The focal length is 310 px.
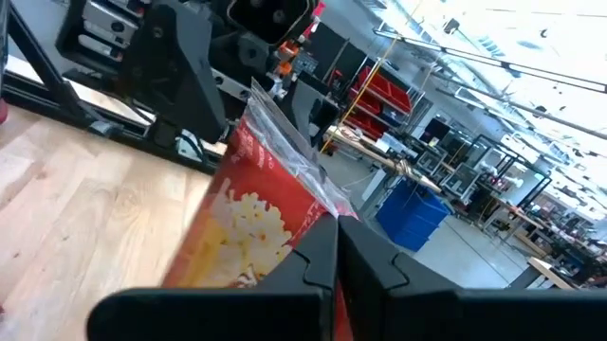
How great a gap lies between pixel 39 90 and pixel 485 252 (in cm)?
535.2

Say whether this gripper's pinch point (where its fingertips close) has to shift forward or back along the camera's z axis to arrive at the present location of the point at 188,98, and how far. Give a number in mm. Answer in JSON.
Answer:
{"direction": "forward", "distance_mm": 39}

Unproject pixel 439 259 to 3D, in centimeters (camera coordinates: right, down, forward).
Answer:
(152.9, 99.4, 348.2)

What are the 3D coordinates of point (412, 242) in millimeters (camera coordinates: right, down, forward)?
(1154, 769, 3310)

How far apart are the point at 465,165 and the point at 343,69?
2.868 metres

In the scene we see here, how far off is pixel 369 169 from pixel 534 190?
9.087ft

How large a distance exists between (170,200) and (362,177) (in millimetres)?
4192

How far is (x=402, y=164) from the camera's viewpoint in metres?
2.871

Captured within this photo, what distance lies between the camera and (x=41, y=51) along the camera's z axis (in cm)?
47.3

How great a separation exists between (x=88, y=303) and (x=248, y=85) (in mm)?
263

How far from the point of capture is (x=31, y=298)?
10.61 inches

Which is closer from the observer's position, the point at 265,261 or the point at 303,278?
the point at 303,278

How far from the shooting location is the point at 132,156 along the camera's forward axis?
1.740ft

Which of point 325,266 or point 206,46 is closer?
point 325,266

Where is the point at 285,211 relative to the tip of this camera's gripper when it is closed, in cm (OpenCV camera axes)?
(-1.8, -0.4, 0.5)

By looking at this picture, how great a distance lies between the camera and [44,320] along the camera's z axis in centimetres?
26.1

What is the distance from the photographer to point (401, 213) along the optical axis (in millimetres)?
3245

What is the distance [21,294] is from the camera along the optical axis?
269 mm

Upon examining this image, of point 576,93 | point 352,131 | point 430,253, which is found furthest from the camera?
point 576,93

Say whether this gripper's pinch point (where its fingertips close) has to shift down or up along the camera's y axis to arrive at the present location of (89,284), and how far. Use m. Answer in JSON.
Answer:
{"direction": "down", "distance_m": 0.095}

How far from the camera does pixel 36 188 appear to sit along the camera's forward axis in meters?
0.368

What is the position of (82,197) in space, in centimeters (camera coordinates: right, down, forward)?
(-29.0, 3.3, 39.6)

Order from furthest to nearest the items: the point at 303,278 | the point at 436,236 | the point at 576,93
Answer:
the point at 576,93
the point at 436,236
the point at 303,278

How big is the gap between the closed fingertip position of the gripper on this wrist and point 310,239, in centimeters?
2.8

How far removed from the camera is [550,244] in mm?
4774

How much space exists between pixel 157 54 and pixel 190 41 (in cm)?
2.0

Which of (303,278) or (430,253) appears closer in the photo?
(303,278)
